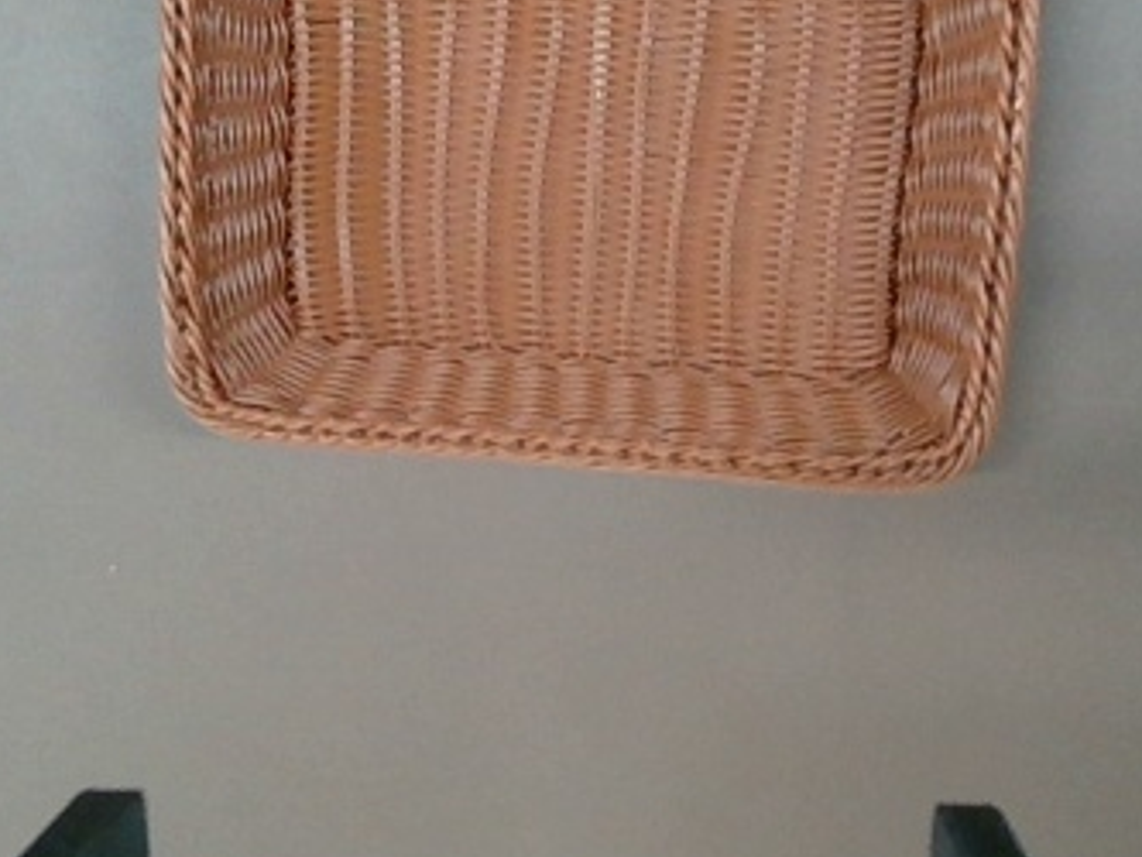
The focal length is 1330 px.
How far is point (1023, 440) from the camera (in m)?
0.601
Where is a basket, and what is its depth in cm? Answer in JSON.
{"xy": [608, 155], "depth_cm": 58.5}
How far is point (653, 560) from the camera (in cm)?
61.9
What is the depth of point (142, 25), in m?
0.588
